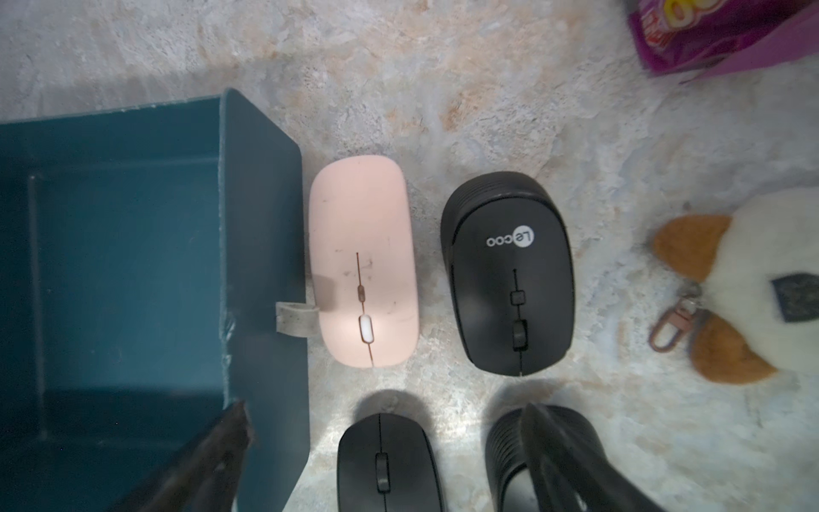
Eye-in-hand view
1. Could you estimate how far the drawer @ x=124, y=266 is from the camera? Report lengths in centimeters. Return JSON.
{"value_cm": 19.5}
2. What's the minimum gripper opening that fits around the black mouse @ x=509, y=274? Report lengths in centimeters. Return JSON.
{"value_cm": 5.8}
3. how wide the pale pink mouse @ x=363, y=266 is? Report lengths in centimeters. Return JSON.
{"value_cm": 5.7}
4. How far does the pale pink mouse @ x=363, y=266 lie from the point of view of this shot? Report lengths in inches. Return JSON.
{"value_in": 5.9}
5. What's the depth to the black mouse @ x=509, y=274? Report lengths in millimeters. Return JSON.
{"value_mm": 135}
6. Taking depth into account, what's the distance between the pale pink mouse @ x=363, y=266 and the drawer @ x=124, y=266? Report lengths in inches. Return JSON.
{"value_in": 6.8}
